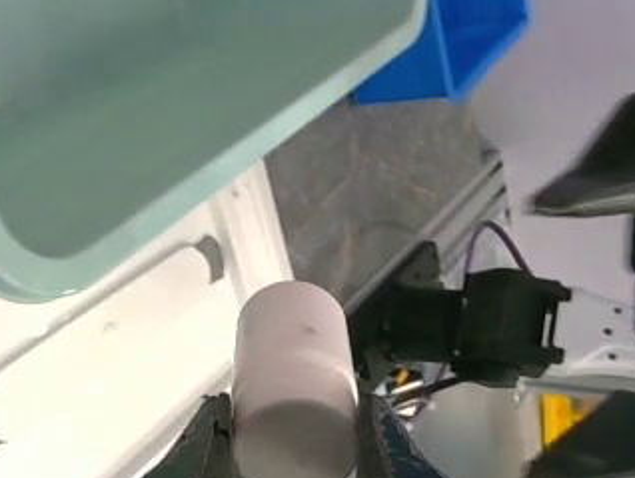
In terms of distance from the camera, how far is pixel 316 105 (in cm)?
32.9

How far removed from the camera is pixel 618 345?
56.9cm

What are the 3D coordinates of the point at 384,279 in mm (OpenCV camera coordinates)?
(57, 35, 669)

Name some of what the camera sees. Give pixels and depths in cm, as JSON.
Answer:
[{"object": "vial", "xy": [296, 389], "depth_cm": 13.7}]

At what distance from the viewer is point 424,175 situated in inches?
29.17

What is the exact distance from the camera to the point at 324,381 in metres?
0.140

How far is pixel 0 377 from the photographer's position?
1.183 feet

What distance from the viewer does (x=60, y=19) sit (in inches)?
15.41

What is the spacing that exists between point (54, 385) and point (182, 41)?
0.202 meters

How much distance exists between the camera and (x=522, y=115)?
0.864 metres

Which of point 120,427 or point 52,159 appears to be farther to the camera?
point 120,427

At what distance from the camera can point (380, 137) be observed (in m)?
0.668

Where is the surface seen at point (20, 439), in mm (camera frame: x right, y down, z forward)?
(-143, 96, 369)

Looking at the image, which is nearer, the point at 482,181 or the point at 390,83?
the point at 390,83

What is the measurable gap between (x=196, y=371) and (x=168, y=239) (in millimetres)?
84

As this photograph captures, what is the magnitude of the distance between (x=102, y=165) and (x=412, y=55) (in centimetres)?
33.9

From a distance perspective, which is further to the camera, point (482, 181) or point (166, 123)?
point (482, 181)

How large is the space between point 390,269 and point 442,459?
0.229m
